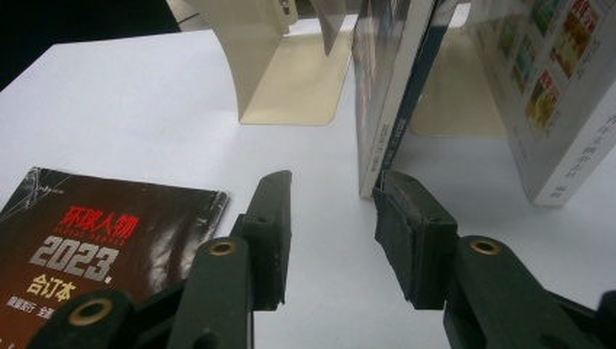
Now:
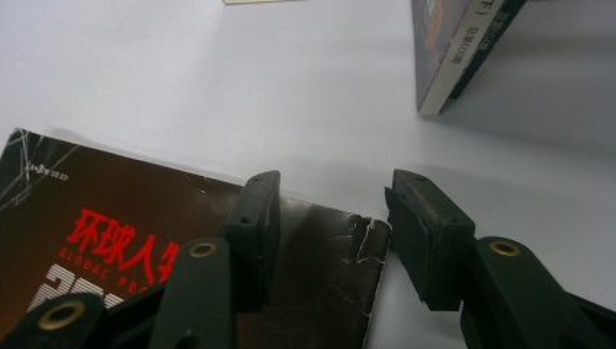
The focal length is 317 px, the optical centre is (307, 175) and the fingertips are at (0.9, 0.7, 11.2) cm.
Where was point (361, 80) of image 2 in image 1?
[326, 176]
